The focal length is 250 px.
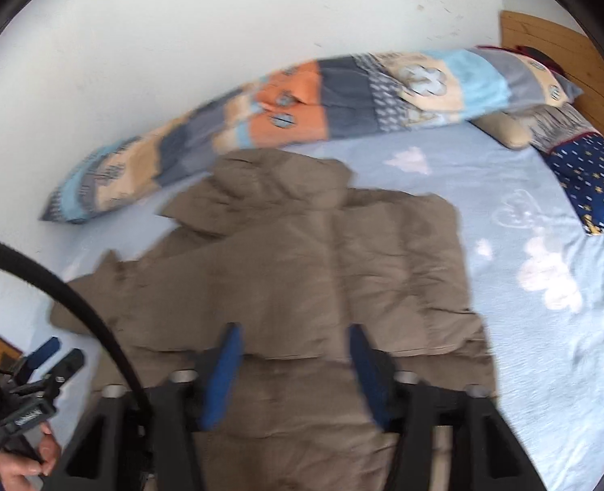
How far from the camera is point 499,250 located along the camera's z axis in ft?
0.80

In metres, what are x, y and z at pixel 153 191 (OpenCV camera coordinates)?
(-0.428, -0.164, 0.614)

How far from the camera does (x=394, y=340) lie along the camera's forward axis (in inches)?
7.02

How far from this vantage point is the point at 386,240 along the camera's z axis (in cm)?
23.4

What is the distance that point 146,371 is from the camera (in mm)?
217

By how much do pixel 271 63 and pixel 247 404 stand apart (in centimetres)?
100.1

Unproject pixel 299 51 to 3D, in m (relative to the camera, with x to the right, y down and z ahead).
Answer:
(-0.001, -0.716, 0.708)

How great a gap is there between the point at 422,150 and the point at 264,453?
529mm

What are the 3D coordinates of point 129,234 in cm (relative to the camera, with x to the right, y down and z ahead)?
(-42.4, -3.5, 50.5)

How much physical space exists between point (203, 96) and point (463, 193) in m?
0.98

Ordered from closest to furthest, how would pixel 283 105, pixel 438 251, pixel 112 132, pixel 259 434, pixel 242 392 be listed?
1. pixel 259 434
2. pixel 242 392
3. pixel 438 251
4. pixel 283 105
5. pixel 112 132

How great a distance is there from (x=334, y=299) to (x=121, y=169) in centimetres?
72.6

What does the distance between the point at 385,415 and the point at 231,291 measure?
200 millimetres

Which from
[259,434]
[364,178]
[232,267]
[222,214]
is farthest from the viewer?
[364,178]

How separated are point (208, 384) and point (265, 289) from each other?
16.0cm

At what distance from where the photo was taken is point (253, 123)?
50.4 cm

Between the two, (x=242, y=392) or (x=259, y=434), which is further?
(x=242, y=392)

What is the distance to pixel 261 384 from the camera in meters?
0.19

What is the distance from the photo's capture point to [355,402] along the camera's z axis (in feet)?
0.53

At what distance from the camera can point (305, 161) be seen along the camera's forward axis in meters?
0.35

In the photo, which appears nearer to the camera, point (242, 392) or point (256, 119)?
point (242, 392)

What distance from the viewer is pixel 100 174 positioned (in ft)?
1.84

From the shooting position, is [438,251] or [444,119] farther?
[444,119]
